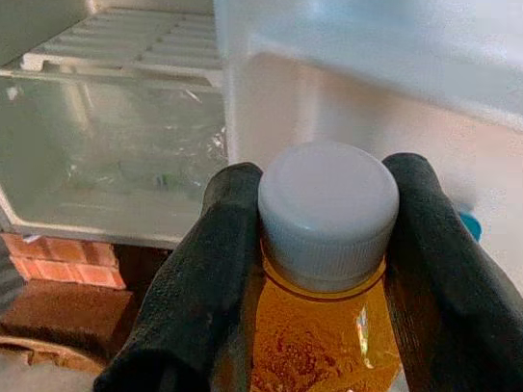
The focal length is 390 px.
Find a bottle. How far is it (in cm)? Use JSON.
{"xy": [324, 348], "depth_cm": 9.5}
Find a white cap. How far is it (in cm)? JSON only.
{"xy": [327, 196], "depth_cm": 7.6}
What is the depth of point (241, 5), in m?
0.234
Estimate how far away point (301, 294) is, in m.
0.082
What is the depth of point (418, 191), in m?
0.078
